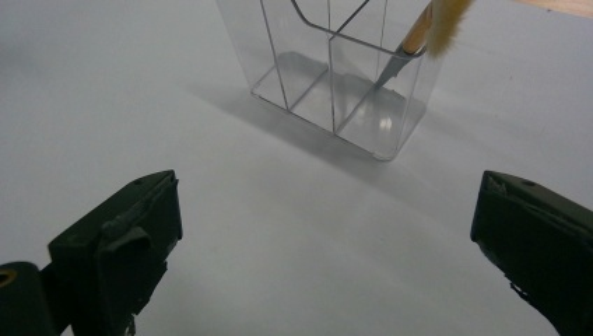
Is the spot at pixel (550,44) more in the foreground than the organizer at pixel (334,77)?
no

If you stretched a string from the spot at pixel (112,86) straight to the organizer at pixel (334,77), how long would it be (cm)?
About 22.3 centimetres, straight-line.

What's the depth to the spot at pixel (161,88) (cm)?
The spot at pixel (161,88) sits about 26.5 centimetres away.

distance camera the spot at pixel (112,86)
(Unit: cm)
Estimated at 27.8 centimetres.

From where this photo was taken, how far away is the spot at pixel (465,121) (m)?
0.206 metres or so.

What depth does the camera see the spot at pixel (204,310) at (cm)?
That's 16.9 centimetres.

